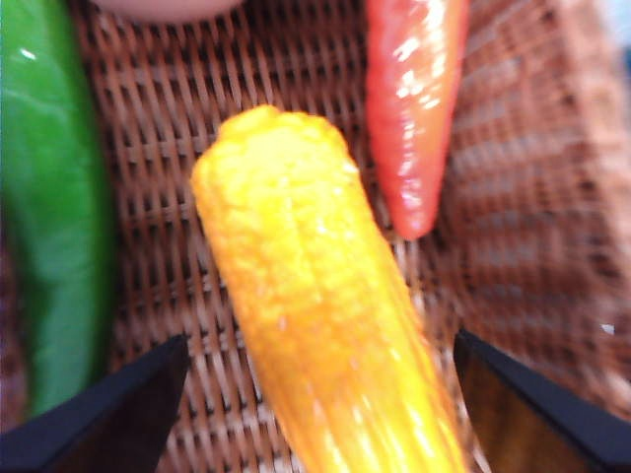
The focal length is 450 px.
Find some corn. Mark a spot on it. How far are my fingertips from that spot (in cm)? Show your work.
Where the fingertips would meet: at (326, 344), depth ≈ 12.3 cm
Corn: at (338, 347), depth ≈ 10.8 cm
Forward = object depth - fingertip depth = 10.8 - 12.3 = -1.5 cm
Right of the fingertips ≈ 0.3 cm
Down from the fingertips ≈ -0.3 cm
Straight-line distance = √(forward² + right² + down²) = √((-1.5)² + 0.3² + (-0.3)²) = 1.6 cm
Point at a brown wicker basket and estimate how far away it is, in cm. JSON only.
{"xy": [523, 263], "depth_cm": 13.7}
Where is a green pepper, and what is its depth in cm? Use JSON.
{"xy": [57, 209], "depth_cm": 12.6}
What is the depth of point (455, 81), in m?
0.138
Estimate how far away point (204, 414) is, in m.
0.154
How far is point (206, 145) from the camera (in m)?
0.156
